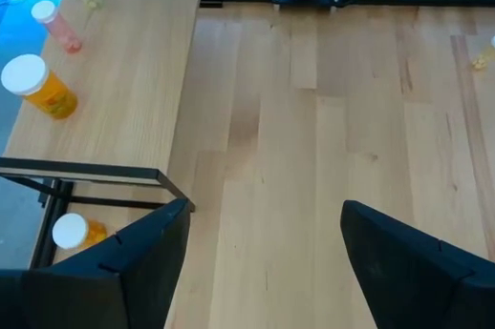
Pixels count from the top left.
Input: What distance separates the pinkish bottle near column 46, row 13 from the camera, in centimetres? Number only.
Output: 35.0
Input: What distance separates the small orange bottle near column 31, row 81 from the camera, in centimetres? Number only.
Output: 31.6
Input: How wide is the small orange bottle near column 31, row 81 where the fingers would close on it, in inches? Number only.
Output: 1.5
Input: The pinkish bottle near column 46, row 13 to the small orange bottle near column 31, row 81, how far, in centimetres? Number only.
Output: 9.3
